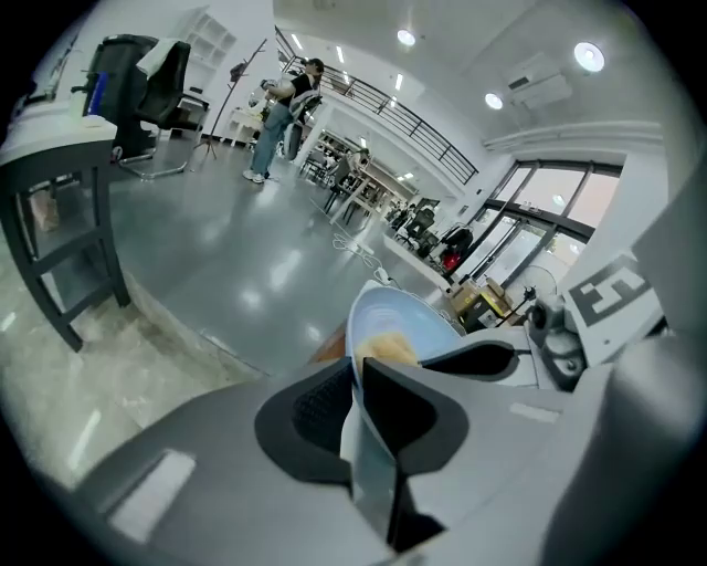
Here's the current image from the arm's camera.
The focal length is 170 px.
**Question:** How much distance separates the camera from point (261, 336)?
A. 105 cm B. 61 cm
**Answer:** B

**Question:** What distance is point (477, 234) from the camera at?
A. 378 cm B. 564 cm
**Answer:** A

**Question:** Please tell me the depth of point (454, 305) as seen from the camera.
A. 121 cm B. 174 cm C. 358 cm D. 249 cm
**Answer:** D

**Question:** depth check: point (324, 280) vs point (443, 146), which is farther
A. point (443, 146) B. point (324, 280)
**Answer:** A

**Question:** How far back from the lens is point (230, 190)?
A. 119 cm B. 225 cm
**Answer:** A

